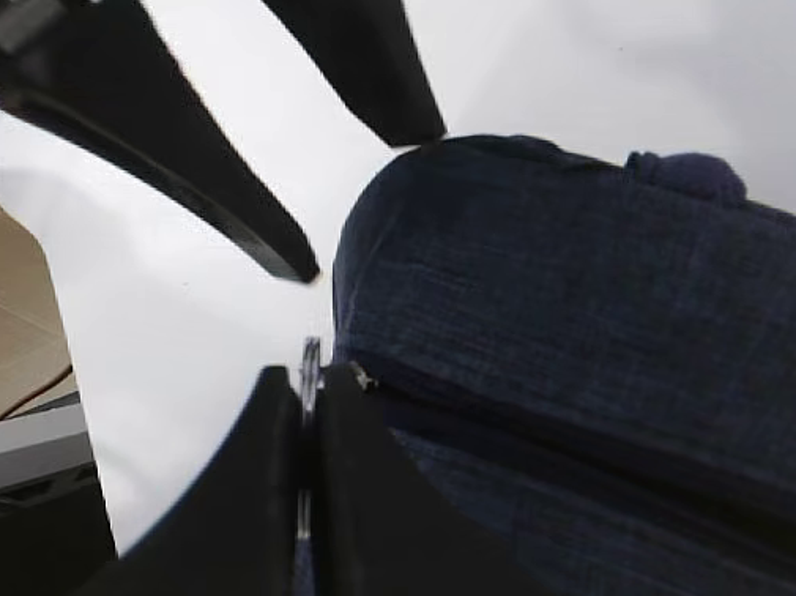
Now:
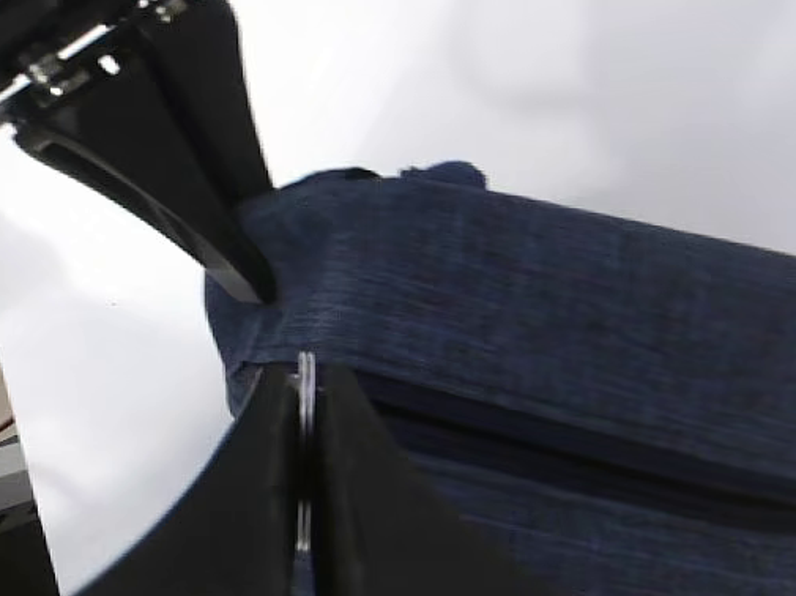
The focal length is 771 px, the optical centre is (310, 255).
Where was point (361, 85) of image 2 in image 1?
[458, 64]
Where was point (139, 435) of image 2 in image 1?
[208, 424]
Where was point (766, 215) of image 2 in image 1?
out of view
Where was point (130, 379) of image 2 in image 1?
[200, 364]
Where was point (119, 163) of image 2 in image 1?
moved
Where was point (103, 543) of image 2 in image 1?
hidden
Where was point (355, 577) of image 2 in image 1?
on the gripper
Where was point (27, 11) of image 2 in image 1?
moved
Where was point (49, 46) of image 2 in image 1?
moved
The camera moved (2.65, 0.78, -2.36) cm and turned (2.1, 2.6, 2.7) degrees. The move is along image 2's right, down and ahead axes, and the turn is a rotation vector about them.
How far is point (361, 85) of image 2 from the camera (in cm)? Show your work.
Same point in image 1: (458, 64)
Lens distortion: small
Corrected for the turn = (458, 64) rotated by (-2.1, -2.6, -2.7) degrees = (413, 89)
Shift in x = 413 - 361 = 52 px
Pixels from centre = 413 - 310 = 103 px
Depth = (focal length * move right - pixels from centre * move ahead) / shift = (771 * 2.65 - 103 * (-2.36)) / 52 = (2043.15 - (-243.08)) / 52 = 2286.23 / 52 = 44.0 cm
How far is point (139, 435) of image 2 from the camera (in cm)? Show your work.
Same point in image 1: (208, 424)
Lens distortion: small
Corrected for the turn = (208, 424) rotated by (-2.1, -2.6, -2.7) degrees = (180, 461)
Shift in x = 180 - 139 = 41 px
Pixels from centre = 180 - 310 = -130 px
Depth = (focal length * move right - pixels from centre * move ahead) / shift = (771 * 2.65 - (-130) * (-2.36)) / 41 = (2043.15 - 306.8) / 41 = 1736.35 / 41 = 42.3 cm
